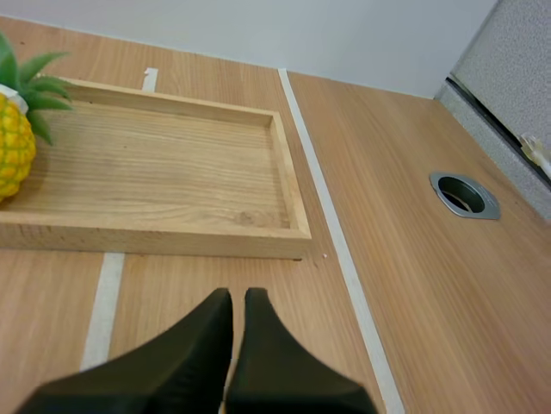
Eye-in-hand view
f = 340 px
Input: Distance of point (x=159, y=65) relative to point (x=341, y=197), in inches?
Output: Best guess: 10 inches.
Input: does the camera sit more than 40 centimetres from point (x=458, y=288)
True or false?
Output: False
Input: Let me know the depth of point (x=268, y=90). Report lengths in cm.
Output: I'd say 41 centimetres.
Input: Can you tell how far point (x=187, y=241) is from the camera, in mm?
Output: Somewhere near 216 millimetres.
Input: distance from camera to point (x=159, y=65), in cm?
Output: Depth: 39 centimetres.
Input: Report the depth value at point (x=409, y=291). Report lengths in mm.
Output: 256 millimetres from the camera.
